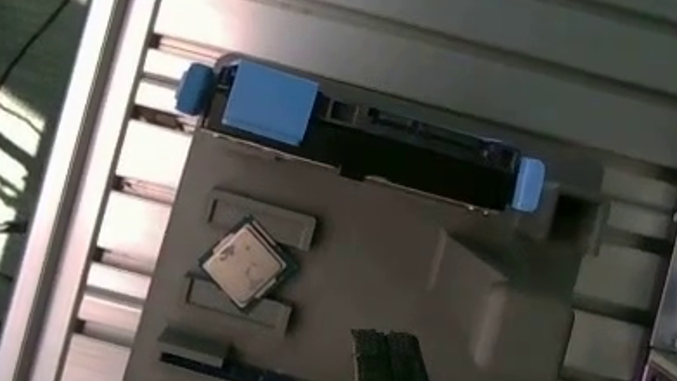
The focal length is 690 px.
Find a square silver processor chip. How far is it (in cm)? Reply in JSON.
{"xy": [245, 264], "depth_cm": 35.0}
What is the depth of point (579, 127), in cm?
37.6
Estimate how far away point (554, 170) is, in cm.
37.3
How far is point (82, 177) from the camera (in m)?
0.376
